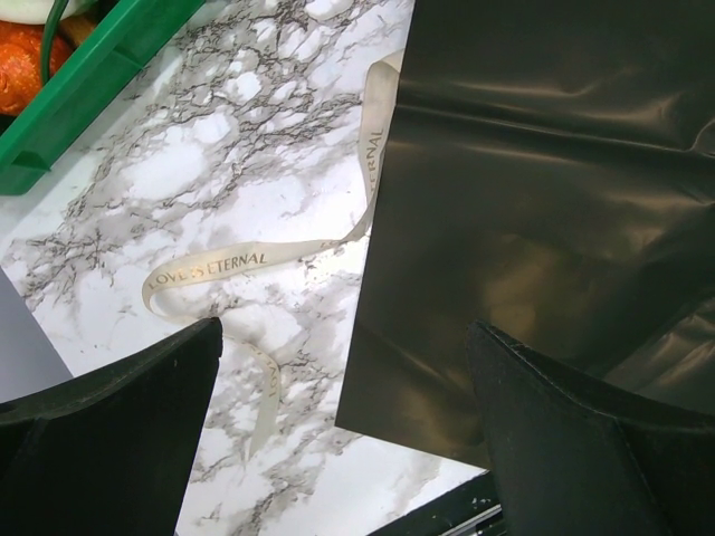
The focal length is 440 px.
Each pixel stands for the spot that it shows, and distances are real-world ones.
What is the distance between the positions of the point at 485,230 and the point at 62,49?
35.2 centimetres

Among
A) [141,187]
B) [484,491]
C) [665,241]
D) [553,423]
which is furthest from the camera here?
[141,187]

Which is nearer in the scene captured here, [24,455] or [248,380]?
[24,455]

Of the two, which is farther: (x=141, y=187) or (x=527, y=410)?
(x=141, y=187)

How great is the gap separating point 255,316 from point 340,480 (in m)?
0.155

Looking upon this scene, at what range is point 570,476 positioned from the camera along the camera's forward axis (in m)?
0.077

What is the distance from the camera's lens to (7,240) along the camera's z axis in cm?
40.5

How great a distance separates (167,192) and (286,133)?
0.116 meters

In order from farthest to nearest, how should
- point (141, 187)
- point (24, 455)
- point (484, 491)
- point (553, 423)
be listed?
1. point (141, 187)
2. point (484, 491)
3. point (553, 423)
4. point (24, 455)

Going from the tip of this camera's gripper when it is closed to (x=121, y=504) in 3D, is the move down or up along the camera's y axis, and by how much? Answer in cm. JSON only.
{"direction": "down", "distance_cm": 2.9}

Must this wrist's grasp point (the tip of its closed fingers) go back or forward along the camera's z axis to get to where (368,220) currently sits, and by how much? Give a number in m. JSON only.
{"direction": "forward", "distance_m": 0.190}

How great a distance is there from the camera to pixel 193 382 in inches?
4.98

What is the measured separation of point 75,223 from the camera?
38.9 cm

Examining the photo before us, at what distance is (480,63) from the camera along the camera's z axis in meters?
0.311

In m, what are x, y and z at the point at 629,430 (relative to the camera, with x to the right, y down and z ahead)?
(0.037, 0.022, 0.060)

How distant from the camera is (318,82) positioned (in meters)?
0.337

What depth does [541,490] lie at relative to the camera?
0.090 meters

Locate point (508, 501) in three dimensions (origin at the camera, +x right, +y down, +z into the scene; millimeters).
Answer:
(38, 58, 110)

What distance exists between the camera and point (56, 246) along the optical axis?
395 mm

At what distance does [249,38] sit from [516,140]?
0.222 metres

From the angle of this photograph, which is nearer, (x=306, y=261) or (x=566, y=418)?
(x=566, y=418)

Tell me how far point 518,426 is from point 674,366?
0.276 metres

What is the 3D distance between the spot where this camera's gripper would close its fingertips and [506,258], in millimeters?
208

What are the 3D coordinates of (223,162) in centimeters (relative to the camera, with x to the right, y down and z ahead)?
(-11.2, -9.1, 35.8)

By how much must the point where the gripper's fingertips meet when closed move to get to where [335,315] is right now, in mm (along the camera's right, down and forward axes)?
(-13, 15, 203)

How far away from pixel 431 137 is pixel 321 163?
0.087 m

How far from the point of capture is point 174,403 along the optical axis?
4.48 inches
